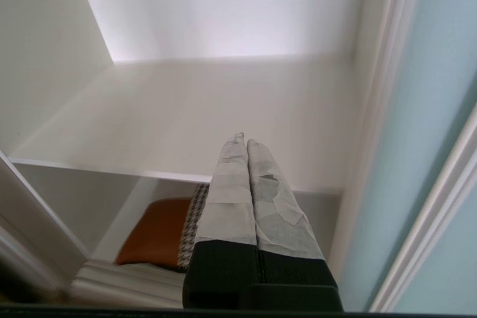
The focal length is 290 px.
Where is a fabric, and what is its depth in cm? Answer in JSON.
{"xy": [150, 246], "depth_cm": 84.3}
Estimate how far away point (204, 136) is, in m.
0.62
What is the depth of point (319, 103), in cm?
66.0
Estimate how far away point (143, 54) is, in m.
0.92
